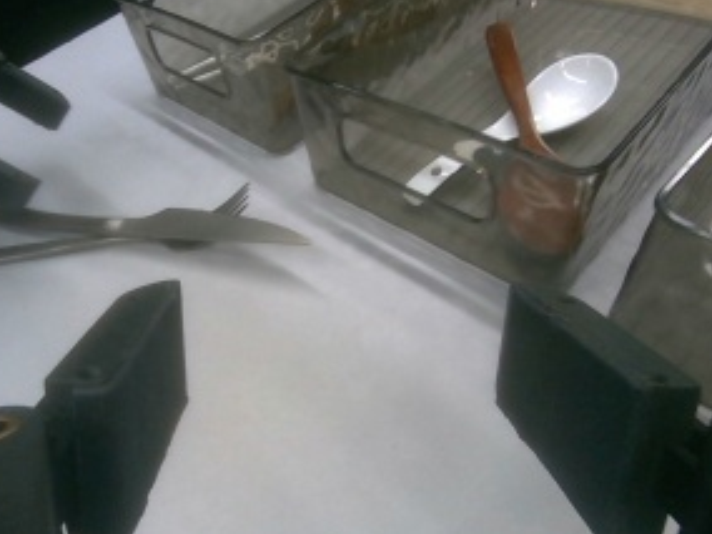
quick q: the fork tines at (x=234, y=201) under 400 mm from the cam? Yes or no?
yes

What is the distance between the camera and the knife at (x=201, y=229), in millimetres? Use a full sentence.
The knife at (x=201, y=229) is at a depth of 279 mm.

Find the depth of point (x=577, y=66). Use millimetres. Use a full sentence.
The distance between the lens and point (x=577, y=66) is 321 mm.

Please estimate how far the fork tines at (x=234, y=201) lies from the knife at (x=201, y=229). Use millimetres. Use a full sentence.
The real-world distance between the fork tines at (x=234, y=201) and the knife at (x=201, y=229) is approximately 34 mm.

